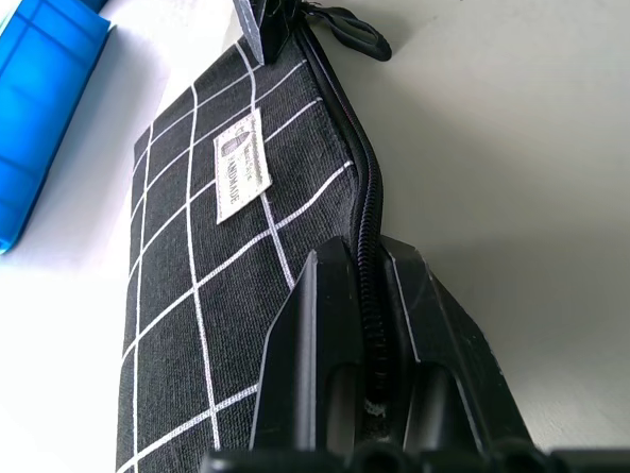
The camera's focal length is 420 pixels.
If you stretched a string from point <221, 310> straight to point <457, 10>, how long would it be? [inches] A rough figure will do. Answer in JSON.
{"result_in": 6}
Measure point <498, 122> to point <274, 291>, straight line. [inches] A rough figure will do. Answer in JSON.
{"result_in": 3}
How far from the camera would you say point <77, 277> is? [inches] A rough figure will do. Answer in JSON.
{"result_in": 11}
